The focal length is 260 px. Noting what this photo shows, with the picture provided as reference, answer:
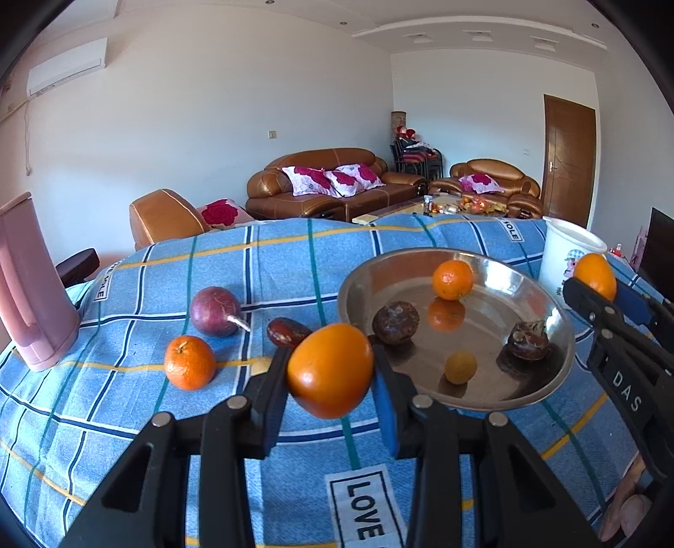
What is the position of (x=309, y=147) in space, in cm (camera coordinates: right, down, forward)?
(-24.5, -171.1, 279.9)

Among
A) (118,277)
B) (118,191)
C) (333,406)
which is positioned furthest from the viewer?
(118,191)

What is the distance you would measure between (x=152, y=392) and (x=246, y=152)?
8.784 feet

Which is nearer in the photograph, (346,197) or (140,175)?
(140,175)

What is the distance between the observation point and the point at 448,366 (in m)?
0.17

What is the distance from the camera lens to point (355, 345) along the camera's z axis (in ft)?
0.33

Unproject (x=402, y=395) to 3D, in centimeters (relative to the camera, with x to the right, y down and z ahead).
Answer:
(2.5, 3.6, 7.9)

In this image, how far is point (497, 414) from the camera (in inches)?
2.47

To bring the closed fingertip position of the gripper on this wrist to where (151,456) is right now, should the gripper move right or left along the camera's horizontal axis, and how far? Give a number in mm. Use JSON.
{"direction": "left", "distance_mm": 47}

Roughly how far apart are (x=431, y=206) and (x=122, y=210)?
2503 millimetres

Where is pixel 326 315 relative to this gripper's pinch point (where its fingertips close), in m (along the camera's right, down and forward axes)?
(-0.003, -0.006, 0.137)

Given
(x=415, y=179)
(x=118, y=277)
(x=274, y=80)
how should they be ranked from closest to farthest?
(x=118, y=277) → (x=274, y=80) → (x=415, y=179)

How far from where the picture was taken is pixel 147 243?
3.361 feet

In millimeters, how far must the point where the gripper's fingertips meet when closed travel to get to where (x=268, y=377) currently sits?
48

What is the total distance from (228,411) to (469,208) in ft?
6.61

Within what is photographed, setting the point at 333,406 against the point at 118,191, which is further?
the point at 118,191

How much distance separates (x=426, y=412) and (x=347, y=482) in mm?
94

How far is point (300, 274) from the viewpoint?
0.30 meters

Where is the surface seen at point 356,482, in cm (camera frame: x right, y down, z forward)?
(1.6, 11.5, 12.0)

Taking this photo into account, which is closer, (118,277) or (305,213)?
(118,277)

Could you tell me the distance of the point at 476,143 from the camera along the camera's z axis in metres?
3.01

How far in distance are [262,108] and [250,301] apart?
9.173 feet

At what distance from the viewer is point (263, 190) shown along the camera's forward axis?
7.519 ft

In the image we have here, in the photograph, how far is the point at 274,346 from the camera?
8.93 inches

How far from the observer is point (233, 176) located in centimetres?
230.1

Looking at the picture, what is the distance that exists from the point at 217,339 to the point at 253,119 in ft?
9.01

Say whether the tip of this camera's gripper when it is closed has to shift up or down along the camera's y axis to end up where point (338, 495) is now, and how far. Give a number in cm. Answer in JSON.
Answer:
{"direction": "down", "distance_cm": 8.5}
